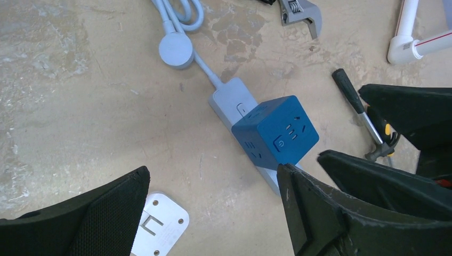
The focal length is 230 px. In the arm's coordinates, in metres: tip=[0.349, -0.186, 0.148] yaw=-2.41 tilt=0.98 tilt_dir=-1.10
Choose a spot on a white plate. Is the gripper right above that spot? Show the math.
White plate: at (160, 229)
Spot straight below the gripper: (180, 159)
Offset right in the image ~ -0.022 m
Offset up in the image ~ -0.074 m
Image right, in the arm's axes = (cos(yaw), sin(yaw)) = (cos(-2.41), sin(-2.41)) = (-0.744, -0.668)
Image up, in the arm's axes = (-sin(yaw), cos(yaw)) = (0.668, -0.744)
Move = offset right * image right + offset up * image up = -0.022 * (-0.744, -0.668) + (-0.074) * (0.668, -0.744) = (-0.033, 0.070) m
Target = tip + move = (0.349, -0.186) + (-0.033, 0.070) = (0.316, -0.116) m
Length of the move = sqrt((-0.033)**2 + 0.070**2) = 0.077 m
Lined up (within 0.02 m)? 0.077 >= 0.02, so no
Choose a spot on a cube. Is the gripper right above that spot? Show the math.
Cube: at (274, 137)
Spot straight below the gripper: (180, 159)
Offset right in the image ~ 0.075 m
Offset up in the image ~ 0.023 m
Image right, in the arm's axes = (cos(yaw), sin(yaw)) = (cos(-2.41), sin(-2.41)) = (-0.744, -0.668)
Image up, in the arm's axes = (-sin(yaw), cos(yaw)) = (0.668, -0.744)
Move = offset right * image right + offset up * image up = 0.075 * (-0.744, -0.668) + 0.023 * (0.668, -0.744) = (-0.040, -0.067) m
Target = tip + move = (0.349, -0.186) + (-0.040, -0.067) = (0.309, -0.253) m
Length of the move = sqrt((-0.040)**2 + (-0.067)**2) = 0.078 m
Lined up (within 0.02 m)? 0.078 >= 0.02, so no
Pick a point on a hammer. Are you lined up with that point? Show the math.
Hammer: at (357, 109)
Spot straight below the gripper: (180, 159)
Offset right in the image ~ 0.285 m
Offset up in the image ~ 0.079 m
Image right, in the arm's axes = (cos(yaw), sin(yaw)) = (cos(-2.41), sin(-2.41)) = (-0.744, -0.668)
Image up, in the arm's axes = (-sin(yaw), cos(yaw)) = (0.668, -0.744)
Move = offset right * image right + offset up * image up = 0.285 * (-0.744, -0.668) + 0.079 * (0.668, -0.744) = (-0.159, -0.249) m
Target = tip + move = (0.349, -0.186) + (-0.159, -0.249) = (0.190, -0.435) m
Length of the move = sqrt((-0.159)**2 + (-0.249)**2) = 0.295 m
Lined up (within 0.02 m)? 0.295 >= 0.02, so no
